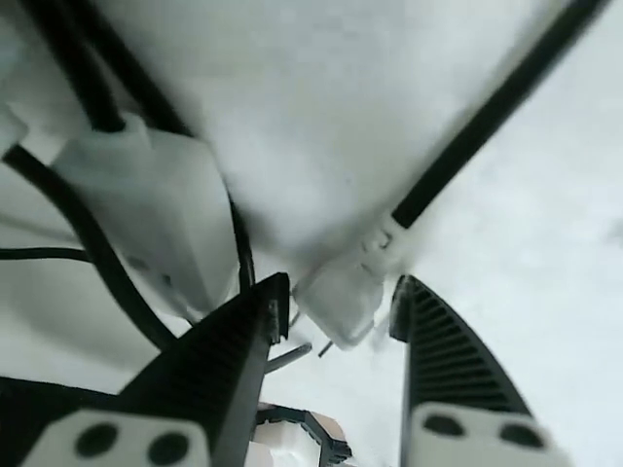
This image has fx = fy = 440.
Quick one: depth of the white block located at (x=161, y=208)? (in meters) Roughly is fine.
Depth: 0.08m.

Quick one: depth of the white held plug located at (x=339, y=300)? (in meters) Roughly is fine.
Depth: 0.12m.

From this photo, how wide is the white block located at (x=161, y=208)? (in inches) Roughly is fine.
1in wide.

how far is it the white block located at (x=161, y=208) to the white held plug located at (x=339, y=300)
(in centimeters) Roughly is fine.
It's about 5cm.

